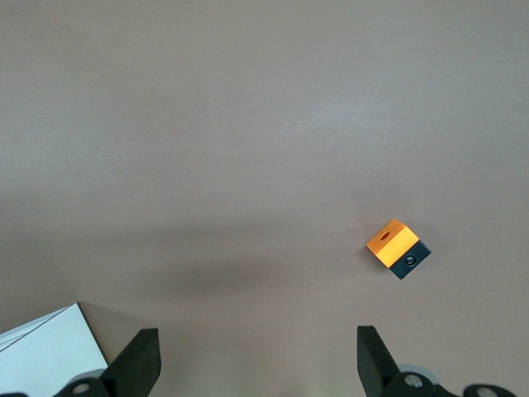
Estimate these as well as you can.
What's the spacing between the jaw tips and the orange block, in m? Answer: 0.450 m.
